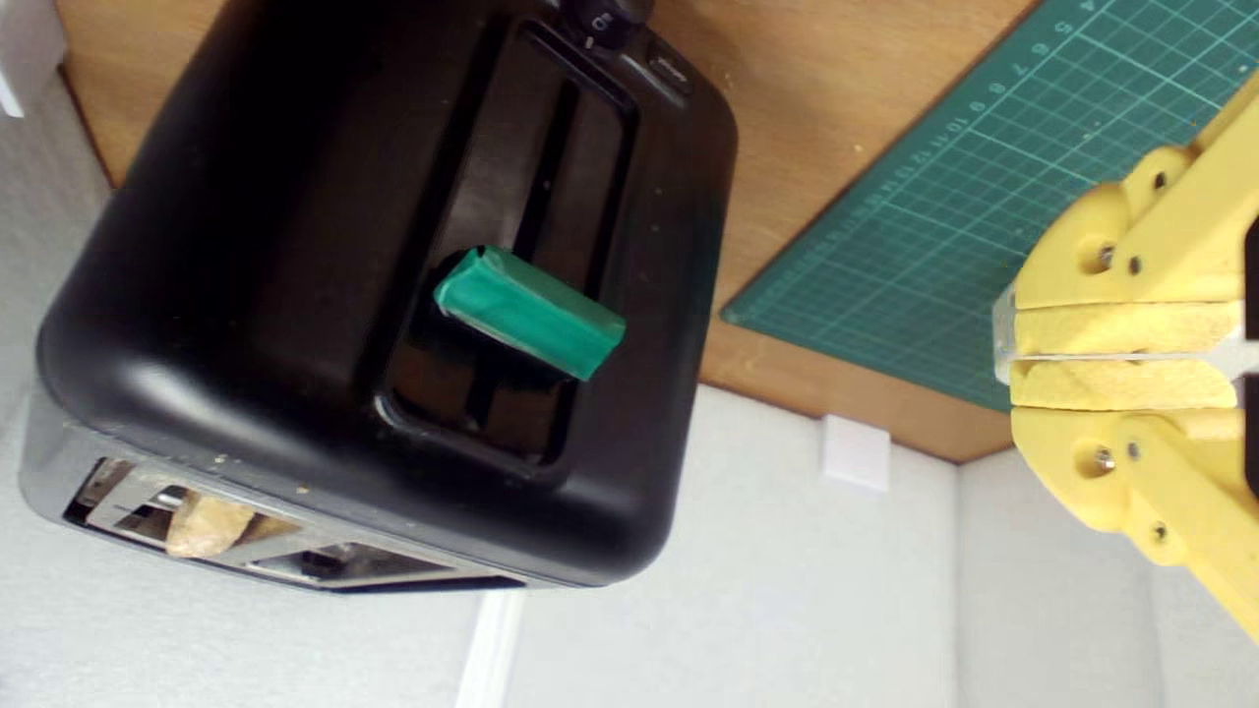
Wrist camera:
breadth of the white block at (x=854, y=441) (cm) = 7.3
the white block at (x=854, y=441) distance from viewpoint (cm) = 74.6
